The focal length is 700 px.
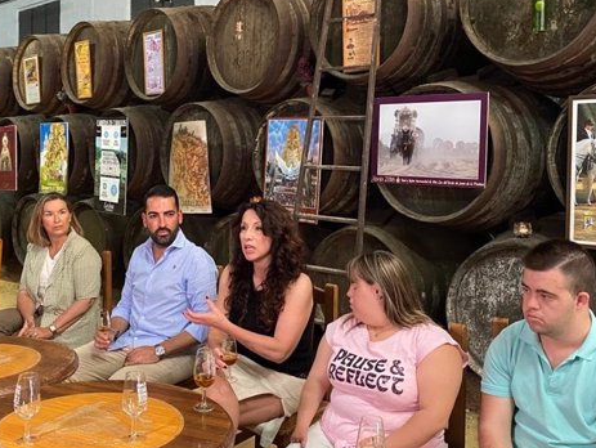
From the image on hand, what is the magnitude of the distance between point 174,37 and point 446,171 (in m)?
2.60

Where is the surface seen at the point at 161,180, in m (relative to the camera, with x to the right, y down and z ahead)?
(-1.15, -0.36, 5.85)

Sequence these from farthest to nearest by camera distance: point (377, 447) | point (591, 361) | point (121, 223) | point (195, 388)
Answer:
point (121, 223), point (195, 388), point (591, 361), point (377, 447)

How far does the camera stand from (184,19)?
17.6 feet

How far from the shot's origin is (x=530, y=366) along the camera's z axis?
7.32 feet

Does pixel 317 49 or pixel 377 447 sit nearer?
pixel 377 447

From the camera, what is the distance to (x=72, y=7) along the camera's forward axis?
9673 mm

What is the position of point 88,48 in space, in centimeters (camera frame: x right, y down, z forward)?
(-184, -154, 599)

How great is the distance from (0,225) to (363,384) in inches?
228

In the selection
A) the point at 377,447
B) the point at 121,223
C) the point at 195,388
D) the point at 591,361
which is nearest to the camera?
the point at 377,447

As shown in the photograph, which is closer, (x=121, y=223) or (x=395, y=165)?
(x=395, y=165)

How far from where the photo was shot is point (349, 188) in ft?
14.3

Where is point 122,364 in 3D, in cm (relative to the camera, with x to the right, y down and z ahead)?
(-87, 70, 347)

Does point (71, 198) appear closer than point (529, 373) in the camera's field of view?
No

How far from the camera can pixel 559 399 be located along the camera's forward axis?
216 centimetres

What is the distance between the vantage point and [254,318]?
3.04 metres

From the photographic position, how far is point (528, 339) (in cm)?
225

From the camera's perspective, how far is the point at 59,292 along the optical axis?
152 inches

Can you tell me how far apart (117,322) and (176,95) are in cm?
237

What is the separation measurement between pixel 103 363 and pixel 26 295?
0.83 m

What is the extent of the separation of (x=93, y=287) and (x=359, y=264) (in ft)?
6.51

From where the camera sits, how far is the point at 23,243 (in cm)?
675

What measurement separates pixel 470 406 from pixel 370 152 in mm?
1592
